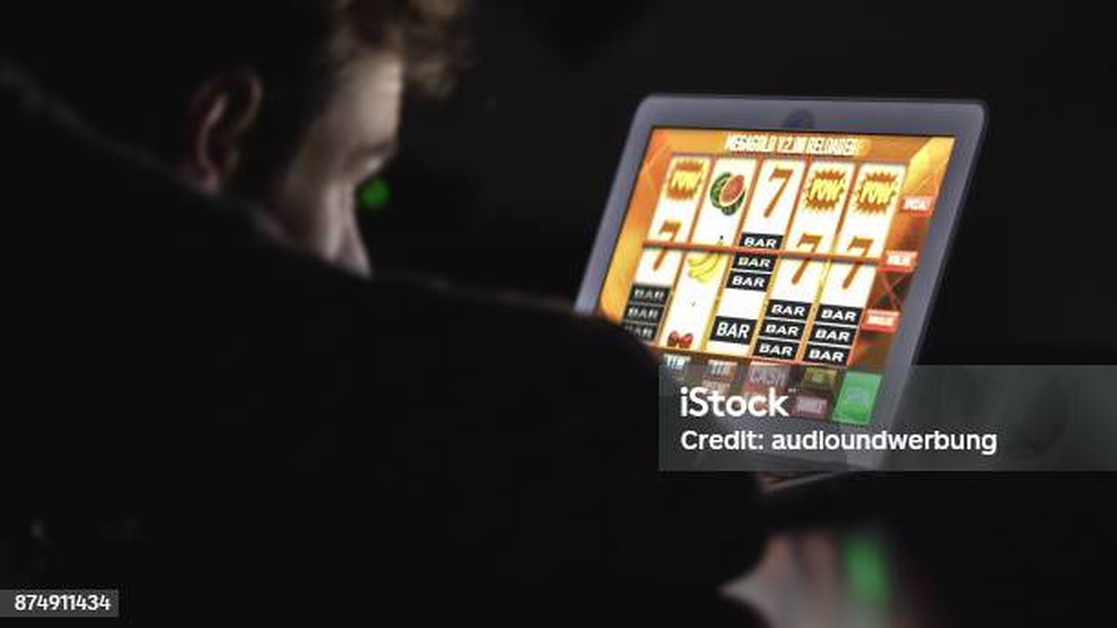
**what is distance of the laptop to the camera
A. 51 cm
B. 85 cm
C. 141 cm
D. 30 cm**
C.

